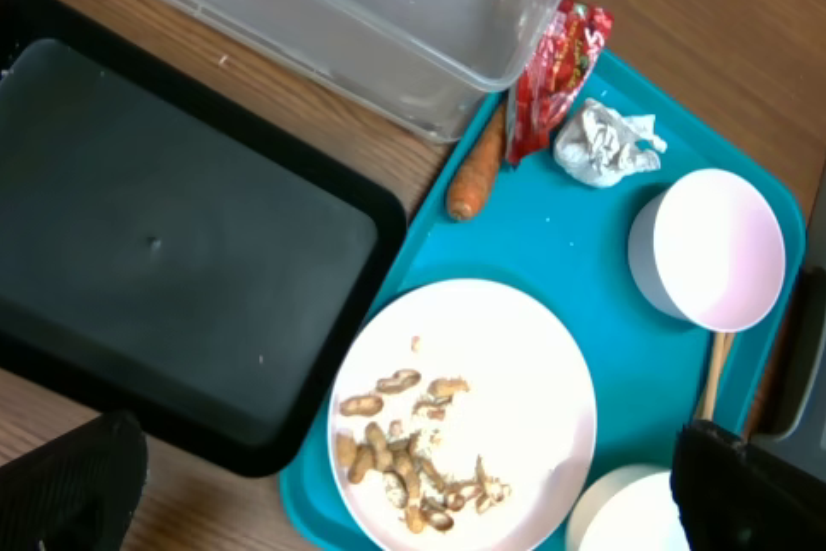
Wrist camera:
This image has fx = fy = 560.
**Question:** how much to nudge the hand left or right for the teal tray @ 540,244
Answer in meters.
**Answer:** Should be 0.096 m to the right.

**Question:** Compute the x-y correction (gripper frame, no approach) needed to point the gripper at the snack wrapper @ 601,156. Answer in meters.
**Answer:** It's 0.133 m to the right and 0.042 m down.

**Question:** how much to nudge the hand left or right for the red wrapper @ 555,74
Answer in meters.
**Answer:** Should be 0.106 m to the right.

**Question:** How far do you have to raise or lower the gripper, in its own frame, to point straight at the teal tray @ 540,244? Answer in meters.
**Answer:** In the tool frame, the vertical correction needed to align with the teal tray @ 540,244 is 0.110 m down.

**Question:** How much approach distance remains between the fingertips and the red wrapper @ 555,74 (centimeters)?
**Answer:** 35.1 cm more.

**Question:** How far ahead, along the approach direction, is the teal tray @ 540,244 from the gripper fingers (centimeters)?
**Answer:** The teal tray @ 540,244 is 30.1 cm ahead.

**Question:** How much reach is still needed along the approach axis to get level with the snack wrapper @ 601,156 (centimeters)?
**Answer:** 30.5 cm ahead.

